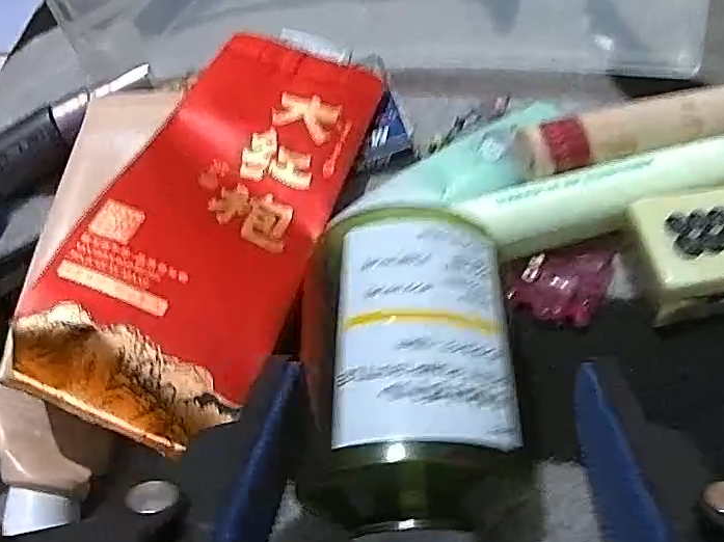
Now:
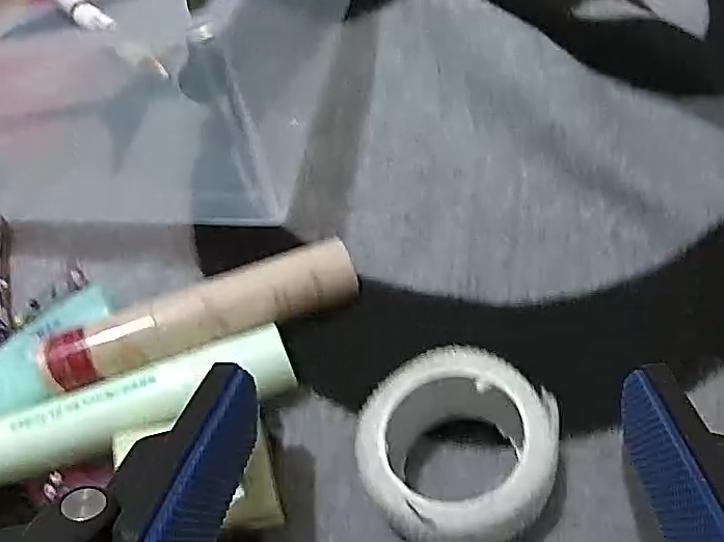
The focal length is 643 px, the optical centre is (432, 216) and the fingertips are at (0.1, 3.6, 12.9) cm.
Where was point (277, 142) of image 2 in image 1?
[696, 10]
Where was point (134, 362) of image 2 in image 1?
[624, 151]
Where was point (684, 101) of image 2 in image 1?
out of view
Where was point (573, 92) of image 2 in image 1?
out of view
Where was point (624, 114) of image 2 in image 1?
out of view
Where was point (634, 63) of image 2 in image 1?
out of view
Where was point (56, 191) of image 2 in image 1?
[436, 45]
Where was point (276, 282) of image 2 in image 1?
out of view
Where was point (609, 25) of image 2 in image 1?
out of view
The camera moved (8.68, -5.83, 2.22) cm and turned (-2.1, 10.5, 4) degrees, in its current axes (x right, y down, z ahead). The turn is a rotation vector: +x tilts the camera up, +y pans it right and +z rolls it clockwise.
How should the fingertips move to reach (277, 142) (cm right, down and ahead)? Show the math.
Same point in image 1: (696, 10)
Lens distortion: too large to triangulate
Estimated depth ≈ 16.6 cm
Right of the camera = (x − centre x) × depth ÷ focal length = (277 − 432) × 16.6 ÷ 643 = -4.0 cm
Down from the camera = (y − centre y) × depth ÷ focal length = (142 − 216) × 16.6 ÷ 643 = -1.9 cm
From the fingertips = (right, down, depth) − fingertips = (-4.0, -1.9, 16.6) − (0.1, 3.6, 12.9) = (-4.1, -5.5, 3.7) cm
If I closed now, would that point be between the fingertips? no
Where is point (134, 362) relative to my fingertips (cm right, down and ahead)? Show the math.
Same point in image 1: (624, 151)
Lens distortion: too large to triangulate
Estimated depth ≈ 13.6 cm
Right of the camera ≈ -7.0 cm
Down from the camera ≈ 3.4 cm
From the fingertips = (right, down, depth) − fingertips = (-7.0, 3.4, 13.6) − (0.1, 3.6, 12.9) = (-7.1, -0.2, 0.7) cm
If I closed now, would that point be between the fingertips? no
